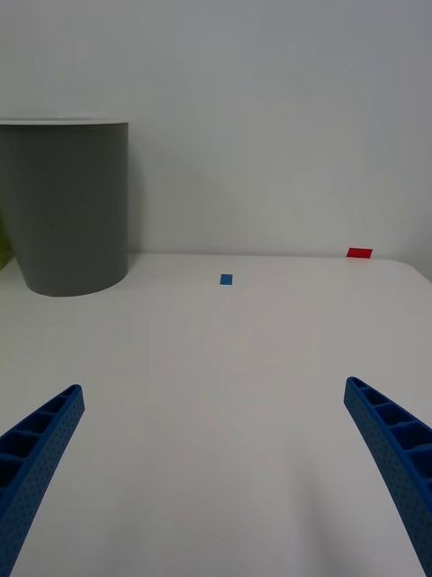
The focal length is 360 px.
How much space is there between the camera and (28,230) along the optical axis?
0.46 metres

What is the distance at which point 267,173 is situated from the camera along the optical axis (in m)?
0.59

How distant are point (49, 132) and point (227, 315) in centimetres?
30.2

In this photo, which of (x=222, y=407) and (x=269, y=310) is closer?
(x=222, y=407)

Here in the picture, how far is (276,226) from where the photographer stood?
638mm

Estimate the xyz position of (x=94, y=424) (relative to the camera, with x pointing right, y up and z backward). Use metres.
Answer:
(-0.102, -0.115, -0.306)

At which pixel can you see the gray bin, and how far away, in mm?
(73, 206), 449 mm

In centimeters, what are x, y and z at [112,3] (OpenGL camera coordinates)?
(-14.0, 40.1, -48.7)

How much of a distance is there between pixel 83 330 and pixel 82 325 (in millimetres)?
13

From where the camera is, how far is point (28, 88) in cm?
53.9

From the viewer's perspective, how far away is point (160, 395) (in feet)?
1.11

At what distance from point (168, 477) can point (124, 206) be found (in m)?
0.39

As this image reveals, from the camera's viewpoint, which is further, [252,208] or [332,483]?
[252,208]

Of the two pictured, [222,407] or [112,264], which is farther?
[112,264]

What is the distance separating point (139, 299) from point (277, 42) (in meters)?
0.42

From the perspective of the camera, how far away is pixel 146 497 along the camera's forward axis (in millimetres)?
249

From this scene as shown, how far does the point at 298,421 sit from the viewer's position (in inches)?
12.34

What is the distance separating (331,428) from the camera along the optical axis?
30.7 centimetres
